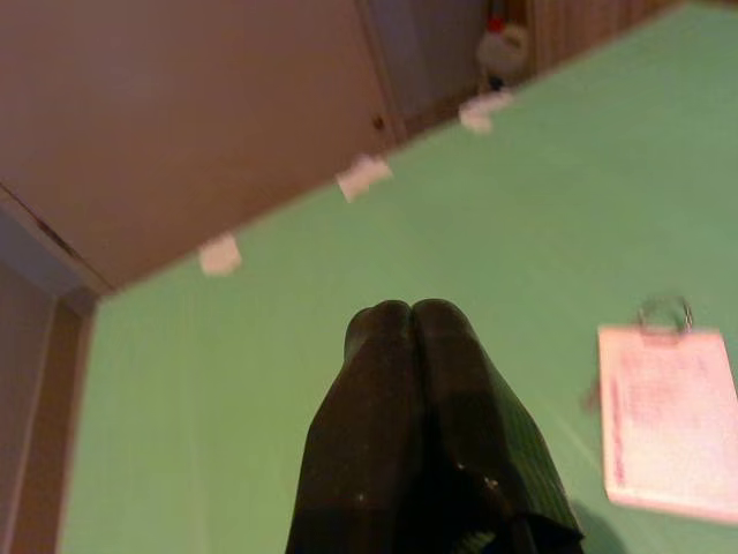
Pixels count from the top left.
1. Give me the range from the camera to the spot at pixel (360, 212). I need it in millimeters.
367
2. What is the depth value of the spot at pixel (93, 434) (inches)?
12.3
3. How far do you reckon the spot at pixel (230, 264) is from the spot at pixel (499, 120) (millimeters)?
251
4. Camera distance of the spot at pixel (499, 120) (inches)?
15.2
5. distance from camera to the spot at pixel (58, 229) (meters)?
0.936
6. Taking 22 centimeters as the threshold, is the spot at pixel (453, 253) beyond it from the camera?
Yes
